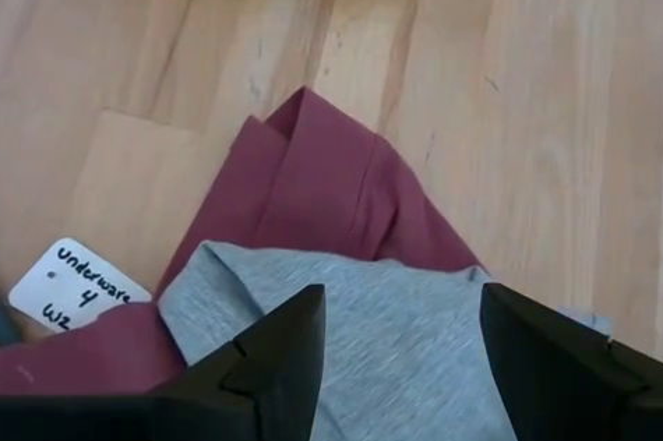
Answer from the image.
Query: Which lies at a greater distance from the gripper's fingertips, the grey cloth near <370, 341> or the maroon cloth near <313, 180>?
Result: The maroon cloth
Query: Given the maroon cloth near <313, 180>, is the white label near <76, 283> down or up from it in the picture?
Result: Down
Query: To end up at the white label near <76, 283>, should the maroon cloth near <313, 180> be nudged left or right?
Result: Left
